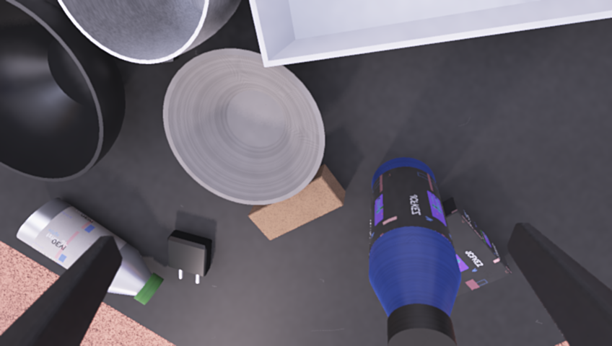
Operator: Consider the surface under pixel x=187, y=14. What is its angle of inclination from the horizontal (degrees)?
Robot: 74 degrees
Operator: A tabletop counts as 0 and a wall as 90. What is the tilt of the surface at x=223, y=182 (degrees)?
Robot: 46 degrees
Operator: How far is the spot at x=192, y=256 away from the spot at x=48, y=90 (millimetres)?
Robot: 187 millimeters
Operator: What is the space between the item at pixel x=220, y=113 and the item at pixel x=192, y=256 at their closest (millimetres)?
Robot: 84 millimeters
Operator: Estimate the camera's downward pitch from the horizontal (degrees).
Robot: 59 degrees
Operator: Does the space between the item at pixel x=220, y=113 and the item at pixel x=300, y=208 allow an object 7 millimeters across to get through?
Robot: yes
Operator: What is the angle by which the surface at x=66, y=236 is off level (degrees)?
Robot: 55 degrees
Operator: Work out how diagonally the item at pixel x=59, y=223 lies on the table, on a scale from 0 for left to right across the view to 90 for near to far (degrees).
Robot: 39 degrees
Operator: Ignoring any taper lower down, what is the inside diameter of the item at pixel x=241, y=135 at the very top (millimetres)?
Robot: 110 millimeters
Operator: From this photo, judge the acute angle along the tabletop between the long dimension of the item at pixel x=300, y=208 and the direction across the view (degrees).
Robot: 36 degrees
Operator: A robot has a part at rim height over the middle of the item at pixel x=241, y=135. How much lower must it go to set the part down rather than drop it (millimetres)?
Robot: 32 millimeters
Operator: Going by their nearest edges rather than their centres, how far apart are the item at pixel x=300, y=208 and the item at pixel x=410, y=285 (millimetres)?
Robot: 22 millimeters
